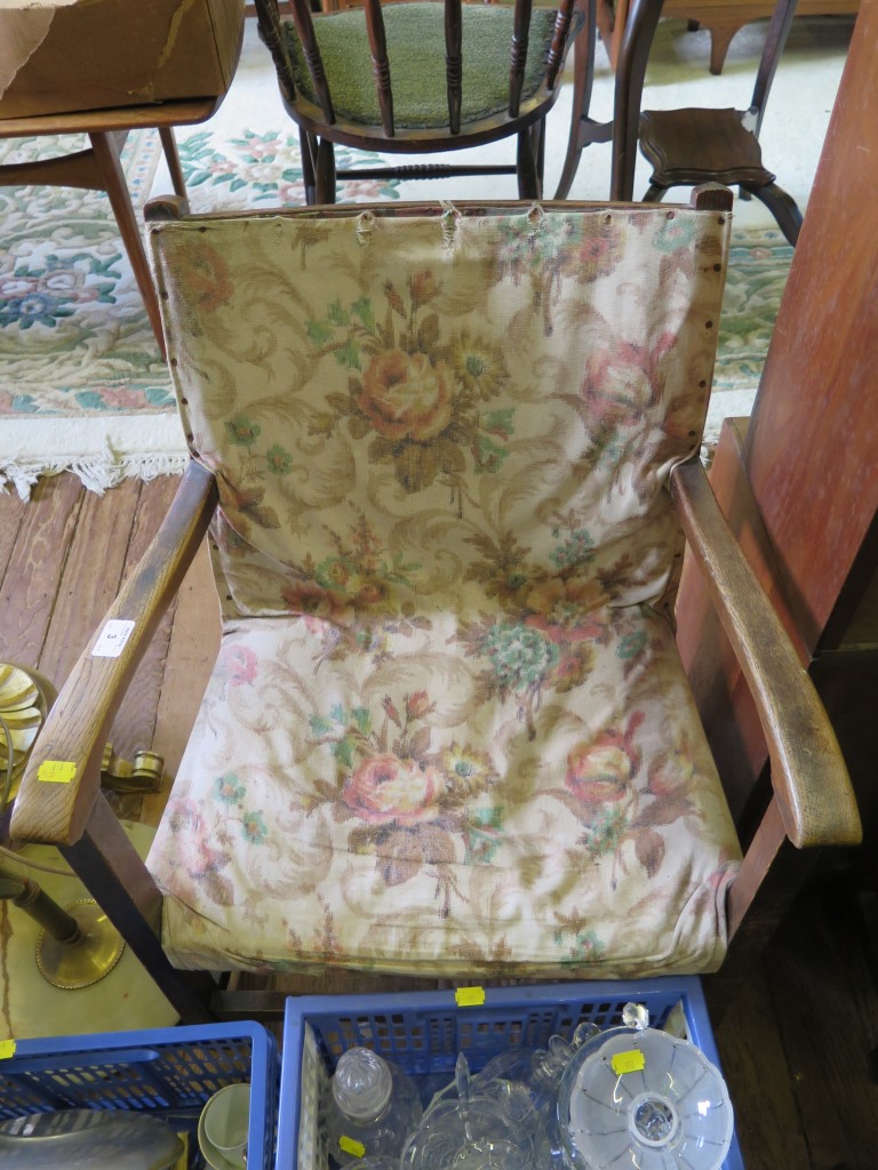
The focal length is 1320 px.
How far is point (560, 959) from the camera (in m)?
1.067
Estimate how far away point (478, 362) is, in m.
1.200
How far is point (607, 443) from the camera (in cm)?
122.0
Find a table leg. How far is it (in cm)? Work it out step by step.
Location: (127, 226)
Endpoints: (98, 130), (164, 354)
Span in pixels = √((164 - 98)² + (354 - 130)²) = 234 px
Real span ≈ 33.5 cm
Distance from the camera = focal length · real span / span in pixels = 1320 · 33.5 / 234 = 189.0 cm
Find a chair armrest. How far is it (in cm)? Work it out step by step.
Location: (769, 676)
Endpoints: (685, 466), (839, 841)
Span in pixels = √((839 - 685)² + (841 - 466)²) = 405 px
Real span ≈ 30.7 cm
Distance from the camera = focal length · real span / span in pixels = 1320 · 30.7 / 405 = 100.1 cm
